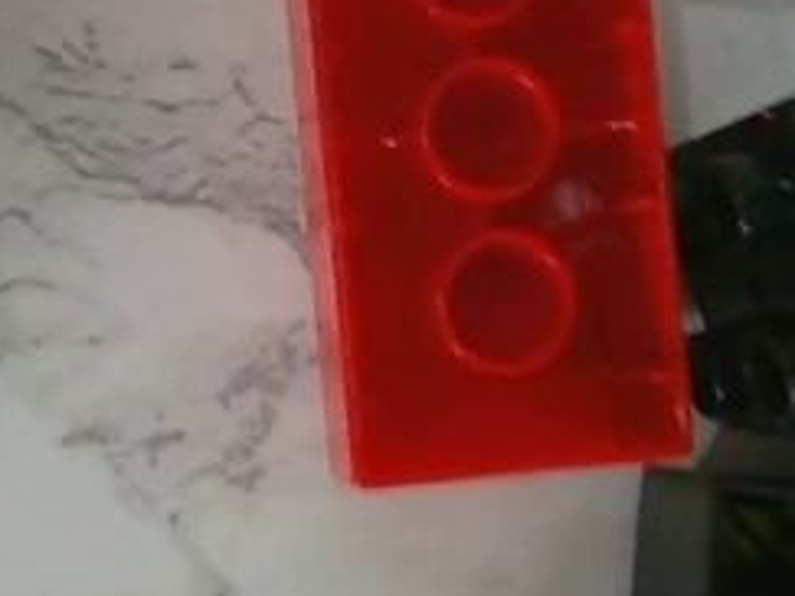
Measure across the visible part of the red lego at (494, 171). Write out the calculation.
Real size ≈ 3.3 cm
Edges: (309, 190), (663, 154)
Apparent size = √((663 - 309)² + (190 - 154)²) = 356 px
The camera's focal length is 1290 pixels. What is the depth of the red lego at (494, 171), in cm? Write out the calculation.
Distance = focal length × real size / apparent size = 1290 × 3.3 / 356 = 12.0 cm
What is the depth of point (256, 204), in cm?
13.7
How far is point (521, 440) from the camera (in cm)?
11.8
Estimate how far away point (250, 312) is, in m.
0.14
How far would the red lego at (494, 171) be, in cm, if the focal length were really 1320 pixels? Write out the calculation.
Distance = focal length × real size / apparent size = 1320 × 3.3 / 356 = 12.2 cm
